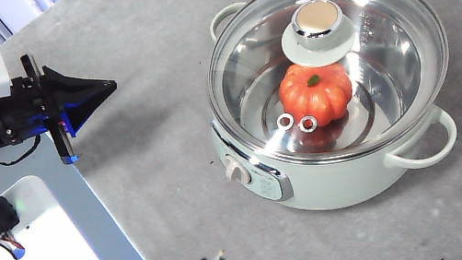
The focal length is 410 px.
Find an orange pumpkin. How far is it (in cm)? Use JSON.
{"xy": [318, 92], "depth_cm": 45.2}
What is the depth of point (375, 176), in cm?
42.1
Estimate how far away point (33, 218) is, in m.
0.591
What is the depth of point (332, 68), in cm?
45.3
